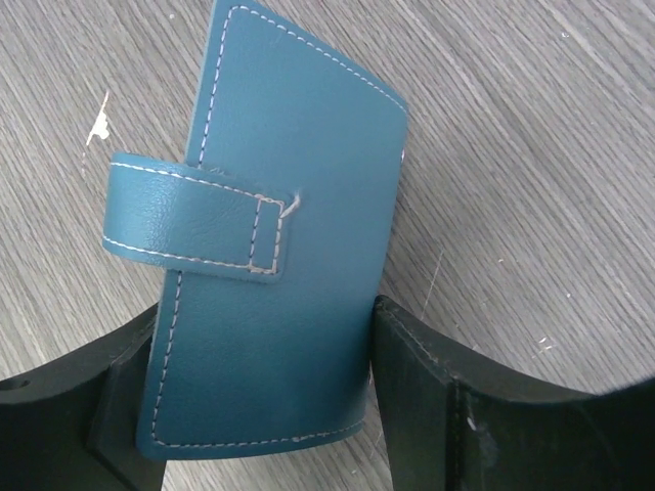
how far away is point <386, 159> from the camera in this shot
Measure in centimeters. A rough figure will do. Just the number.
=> 13
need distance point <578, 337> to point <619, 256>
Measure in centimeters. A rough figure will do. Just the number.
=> 3
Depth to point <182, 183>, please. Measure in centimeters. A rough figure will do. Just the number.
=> 9
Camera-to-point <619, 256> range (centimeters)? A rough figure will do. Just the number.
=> 15
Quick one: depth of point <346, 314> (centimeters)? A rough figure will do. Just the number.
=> 12
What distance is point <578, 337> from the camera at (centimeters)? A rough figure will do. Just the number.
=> 15
